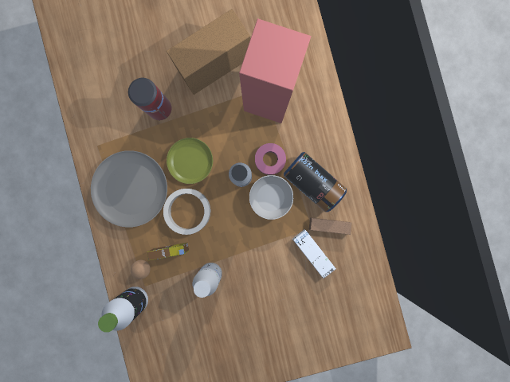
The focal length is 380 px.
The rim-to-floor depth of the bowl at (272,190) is 3.6 centimetres.
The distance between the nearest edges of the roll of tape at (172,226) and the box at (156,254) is 1.9 centimetres.
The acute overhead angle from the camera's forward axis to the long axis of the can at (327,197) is 49 degrees.
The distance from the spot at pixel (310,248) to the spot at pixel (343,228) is 8.0 centimetres.
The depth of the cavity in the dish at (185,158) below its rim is 1.3 centimetres.
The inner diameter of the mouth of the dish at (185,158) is 9.7 centimetres.
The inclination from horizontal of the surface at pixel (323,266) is 0 degrees.
